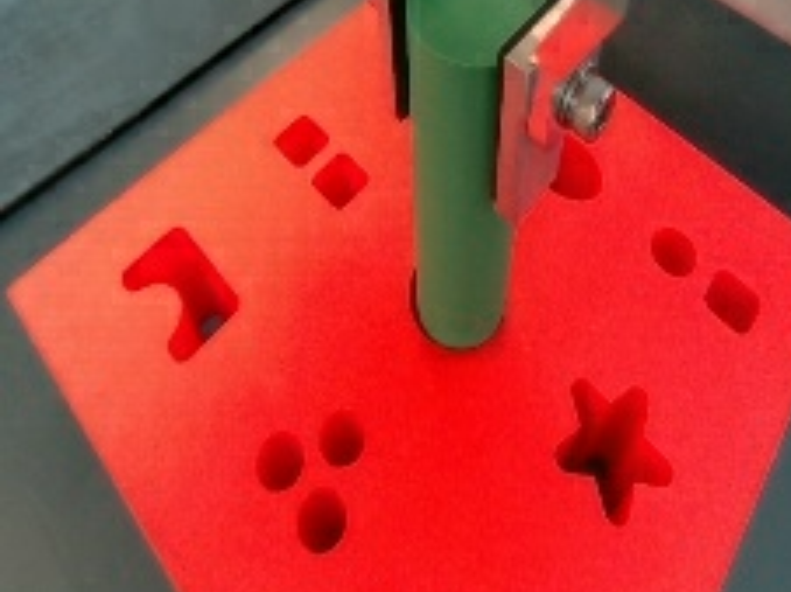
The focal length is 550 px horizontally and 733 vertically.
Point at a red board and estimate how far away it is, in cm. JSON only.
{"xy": [330, 492], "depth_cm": 16.9}
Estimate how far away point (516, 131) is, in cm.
11.7
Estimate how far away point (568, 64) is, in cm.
10.6
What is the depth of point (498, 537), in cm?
16.3
